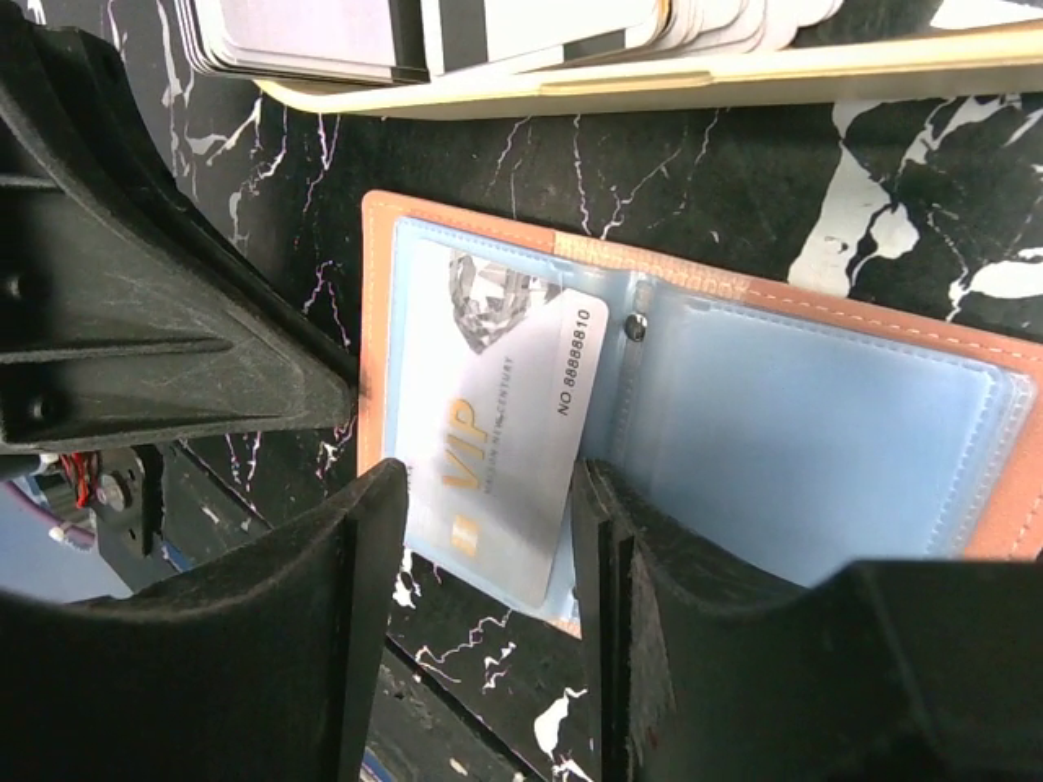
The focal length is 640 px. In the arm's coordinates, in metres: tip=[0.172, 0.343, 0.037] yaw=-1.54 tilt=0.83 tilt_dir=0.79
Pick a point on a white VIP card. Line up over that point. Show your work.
White VIP card: pixel (501, 342)
Spot straight below the gripper: (515, 454)
Gap right in the picture: about -0.004 m
Gap up in the picture: about 0.027 m
Picture right, in the arm's axes = (cos(yaw), sin(yaw)) = (cos(-1.54), sin(-1.54)) = (0.031, -1.000)
Picture up, in the arm's axes = (-sin(yaw), cos(yaw)) = (1.000, 0.031)
Move = gap right * picture right + gap up * picture up = -0.004 * (0.031, -1.000) + 0.027 * (1.000, 0.031) = (0.027, 0.005) m
New position = tip + move = (0.172, 0.343) + (0.027, 0.005) = (0.199, 0.348) m
Distance to move = sqrt(0.027^2 + 0.005^2) = 0.027 m
Lined up before the move (within 0.02 m)? 0.027 >= 0.02, so no
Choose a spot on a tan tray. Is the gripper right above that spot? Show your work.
Tan tray: pixel (986, 61)
Spot straight below the gripper: (515, 454)
Gap right in the picture: about 0.081 m
Gap up in the picture: about 0.076 m
Picture right, in the arm's axes = (cos(yaw), sin(yaw)) = (cos(-1.54), sin(-1.54)) = (0.031, -1.000)
Picture up, in the arm's axes = (-sin(yaw), cos(yaw)) = (1.000, 0.031)
Move = gap right * picture right + gap up * picture up = 0.081 * (0.031, -1.000) + 0.076 * (1.000, 0.031) = (0.079, -0.079) m
New position = tip + move = (0.172, 0.343) + (0.079, -0.079) = (0.251, 0.264) m
Distance to move = sqrt(0.079^2 + (-0.079)^2) = 0.112 m
Lined up (within 0.02 m)? 0.112 >= 0.02, so no
